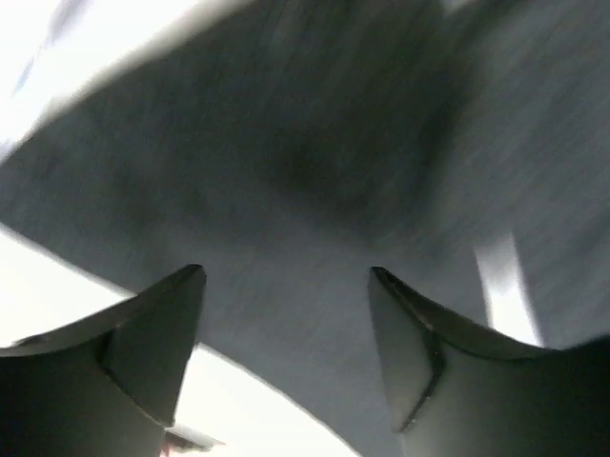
**Question:** Is the camera closer to the surface at (569, 242) than to the surface at (363, 412)?
**Answer:** Yes

**Question:** Which is farther out, the dark cloth at (315, 143) or the surface at (374, 394)?
**Answer:** The surface at (374, 394)

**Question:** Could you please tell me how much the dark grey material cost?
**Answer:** I can't tell its price from the photo.

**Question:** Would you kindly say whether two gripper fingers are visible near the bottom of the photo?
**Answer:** Yes, both are visible.

**Question:** If I drew a straight line from the dark cloth at (315, 143) to the surface at (296, 235), how long would it be?
**Answer:** 5.1 cm

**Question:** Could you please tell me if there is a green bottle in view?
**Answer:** No, there isn't.

